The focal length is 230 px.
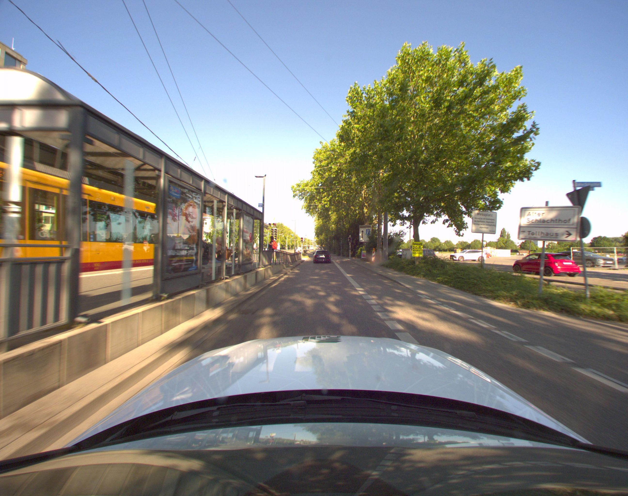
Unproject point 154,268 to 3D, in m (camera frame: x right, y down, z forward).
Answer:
(-2.85, 0.38, 4.09)

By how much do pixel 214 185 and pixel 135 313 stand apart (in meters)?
4.21

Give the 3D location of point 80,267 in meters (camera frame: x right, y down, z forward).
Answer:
(-2.75, 0.23, 2.71)

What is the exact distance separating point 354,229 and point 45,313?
36.6 metres

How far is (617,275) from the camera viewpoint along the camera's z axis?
52.8ft

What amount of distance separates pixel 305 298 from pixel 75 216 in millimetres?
5805

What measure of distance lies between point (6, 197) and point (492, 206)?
1414cm

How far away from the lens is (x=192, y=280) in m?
5.17

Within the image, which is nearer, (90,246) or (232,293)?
(232,293)

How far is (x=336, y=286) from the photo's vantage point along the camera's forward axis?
33.0 feet

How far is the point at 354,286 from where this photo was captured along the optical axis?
32.6 ft

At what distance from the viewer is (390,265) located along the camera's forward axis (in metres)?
18.6

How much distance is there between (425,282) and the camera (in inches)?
415

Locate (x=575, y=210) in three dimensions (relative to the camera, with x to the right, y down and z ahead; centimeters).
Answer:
(718, -99, 656)

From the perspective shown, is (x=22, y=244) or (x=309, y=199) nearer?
(x=22, y=244)

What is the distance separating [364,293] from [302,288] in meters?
2.56

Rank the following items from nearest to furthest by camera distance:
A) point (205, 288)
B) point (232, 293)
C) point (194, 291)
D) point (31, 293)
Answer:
point (31, 293), point (194, 291), point (205, 288), point (232, 293)

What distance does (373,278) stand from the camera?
1276cm

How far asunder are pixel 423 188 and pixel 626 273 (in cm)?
1872

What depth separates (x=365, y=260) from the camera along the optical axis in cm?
2815

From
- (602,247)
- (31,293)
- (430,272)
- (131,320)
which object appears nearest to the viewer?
(31,293)

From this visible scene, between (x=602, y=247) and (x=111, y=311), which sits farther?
(x=602, y=247)

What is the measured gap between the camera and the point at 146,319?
3603 mm
